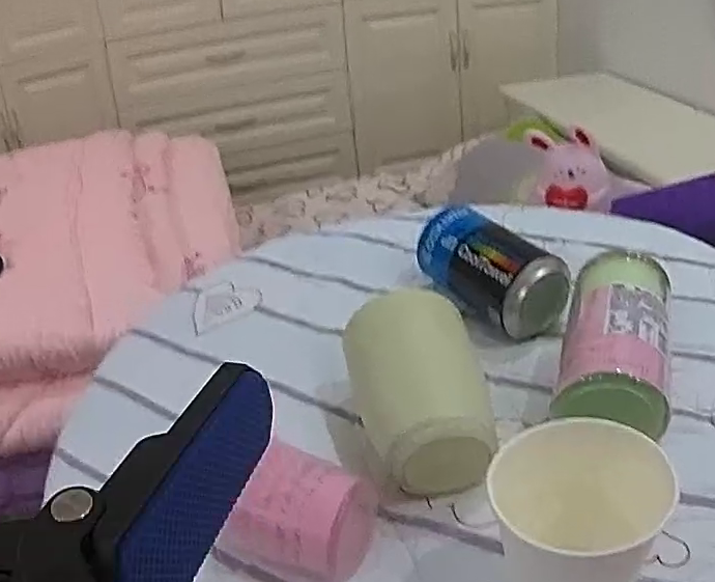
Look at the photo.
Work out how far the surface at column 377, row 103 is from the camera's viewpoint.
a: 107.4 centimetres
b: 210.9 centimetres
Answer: b
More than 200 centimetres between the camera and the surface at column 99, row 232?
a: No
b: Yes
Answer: a
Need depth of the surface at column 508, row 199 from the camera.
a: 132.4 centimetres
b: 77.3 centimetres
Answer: a
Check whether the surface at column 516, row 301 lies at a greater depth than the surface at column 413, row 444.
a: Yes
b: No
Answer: a
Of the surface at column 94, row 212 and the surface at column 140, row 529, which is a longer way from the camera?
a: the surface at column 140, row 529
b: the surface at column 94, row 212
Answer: b
